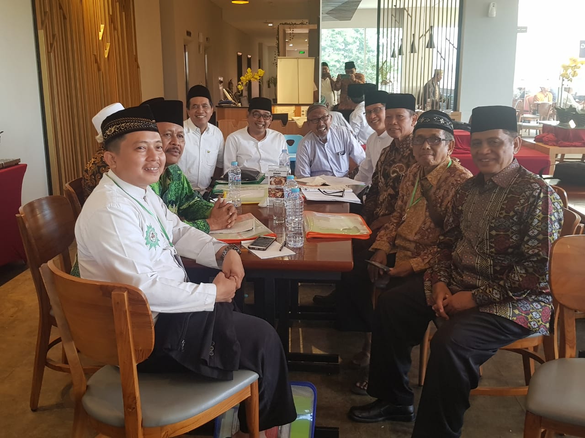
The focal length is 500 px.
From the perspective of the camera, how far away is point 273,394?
161 cm

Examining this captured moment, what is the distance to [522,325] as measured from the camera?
1.71 metres

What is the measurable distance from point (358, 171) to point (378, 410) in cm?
198

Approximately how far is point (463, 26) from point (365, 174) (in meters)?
4.89

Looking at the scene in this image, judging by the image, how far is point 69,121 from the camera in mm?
5246

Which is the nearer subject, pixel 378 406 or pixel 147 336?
pixel 147 336

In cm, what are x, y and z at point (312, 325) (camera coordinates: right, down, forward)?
(12, 63, 295)

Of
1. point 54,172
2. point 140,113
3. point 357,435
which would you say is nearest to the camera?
point 140,113

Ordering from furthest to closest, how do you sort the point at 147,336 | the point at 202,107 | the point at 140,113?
the point at 202,107 → the point at 140,113 → the point at 147,336

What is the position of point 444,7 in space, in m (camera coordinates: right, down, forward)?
(2.49, -3.45, 8.17)

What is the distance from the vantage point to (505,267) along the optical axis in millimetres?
1787

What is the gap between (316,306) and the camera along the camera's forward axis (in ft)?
9.87

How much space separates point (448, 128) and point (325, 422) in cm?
135

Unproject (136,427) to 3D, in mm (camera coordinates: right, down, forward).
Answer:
(-392, 526, 1262)

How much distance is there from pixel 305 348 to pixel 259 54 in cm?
1965

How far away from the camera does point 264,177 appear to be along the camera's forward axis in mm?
3357

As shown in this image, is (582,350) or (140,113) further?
(582,350)

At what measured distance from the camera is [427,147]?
2.19 metres

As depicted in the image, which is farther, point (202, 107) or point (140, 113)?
point (202, 107)

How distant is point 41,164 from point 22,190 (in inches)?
16.5

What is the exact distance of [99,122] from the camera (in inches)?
112

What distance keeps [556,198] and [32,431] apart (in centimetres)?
217

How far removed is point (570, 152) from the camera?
17.0 feet
